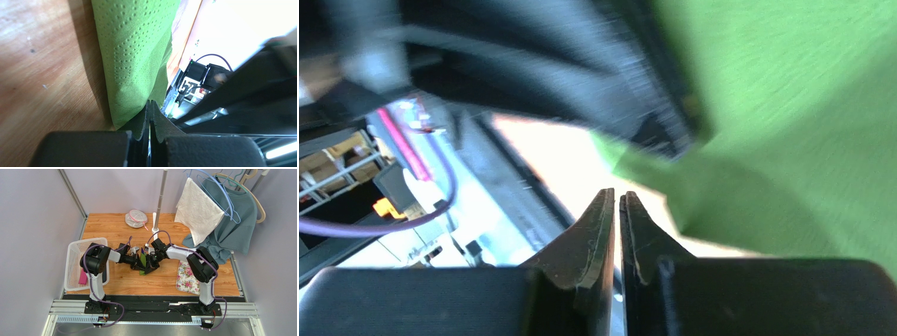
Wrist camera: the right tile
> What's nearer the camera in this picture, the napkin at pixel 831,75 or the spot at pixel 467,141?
The napkin at pixel 831,75.
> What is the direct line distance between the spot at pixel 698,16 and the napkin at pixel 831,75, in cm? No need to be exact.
3 cm.
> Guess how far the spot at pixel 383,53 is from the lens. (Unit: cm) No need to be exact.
9 cm.
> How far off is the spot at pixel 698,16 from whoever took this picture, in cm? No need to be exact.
9 cm.
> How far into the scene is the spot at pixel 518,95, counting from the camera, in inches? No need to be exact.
4 in.
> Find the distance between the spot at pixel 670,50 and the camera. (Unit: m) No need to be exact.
0.10 m.
